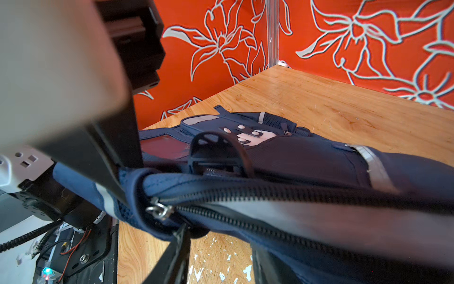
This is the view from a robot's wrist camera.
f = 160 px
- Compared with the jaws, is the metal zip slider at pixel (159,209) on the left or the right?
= left
